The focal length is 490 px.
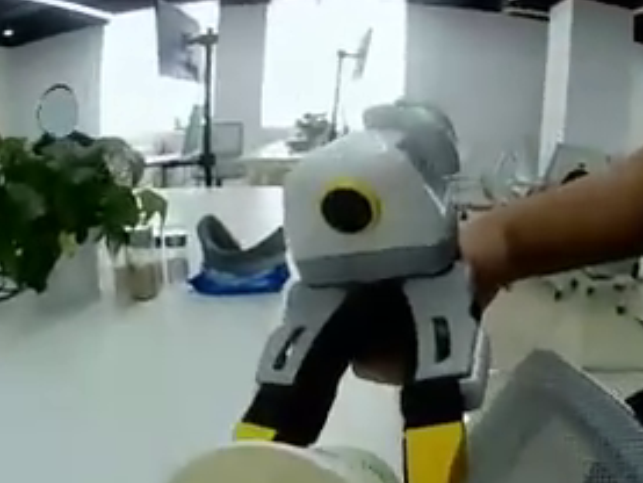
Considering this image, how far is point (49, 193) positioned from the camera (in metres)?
0.69

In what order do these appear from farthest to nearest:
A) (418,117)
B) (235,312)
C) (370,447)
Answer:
(235,312), (370,447), (418,117)

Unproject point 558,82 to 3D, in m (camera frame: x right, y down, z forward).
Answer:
(2.407, -1.775, 4.586)

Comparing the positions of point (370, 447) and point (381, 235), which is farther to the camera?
point (370, 447)

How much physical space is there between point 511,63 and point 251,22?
3.12 meters

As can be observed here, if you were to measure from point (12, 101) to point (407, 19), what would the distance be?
5.33m

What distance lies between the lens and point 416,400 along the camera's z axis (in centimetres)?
17.1

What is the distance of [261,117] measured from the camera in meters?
5.67

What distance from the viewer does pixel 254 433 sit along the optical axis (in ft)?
0.63

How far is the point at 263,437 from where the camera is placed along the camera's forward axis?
18.9 cm

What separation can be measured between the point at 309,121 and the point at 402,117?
14.413 ft

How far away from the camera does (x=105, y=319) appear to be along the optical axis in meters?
0.74

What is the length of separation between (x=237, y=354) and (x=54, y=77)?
21.535 ft

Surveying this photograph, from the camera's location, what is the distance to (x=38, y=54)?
5585 mm

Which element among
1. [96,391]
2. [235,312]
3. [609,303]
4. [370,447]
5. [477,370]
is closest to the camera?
[477,370]

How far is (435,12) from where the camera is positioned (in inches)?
210.44

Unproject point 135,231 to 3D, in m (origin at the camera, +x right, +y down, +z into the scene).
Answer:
(-0.323, -0.026, 0.811)

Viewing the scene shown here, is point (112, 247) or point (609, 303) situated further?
point (609, 303)

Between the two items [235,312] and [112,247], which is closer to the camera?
[235,312]

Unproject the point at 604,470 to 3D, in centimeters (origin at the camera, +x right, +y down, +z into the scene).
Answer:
(16.2, 13.0, 22.7)

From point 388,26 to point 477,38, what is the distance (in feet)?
3.43

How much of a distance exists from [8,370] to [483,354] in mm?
656

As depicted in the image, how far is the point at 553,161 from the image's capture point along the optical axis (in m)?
3.08
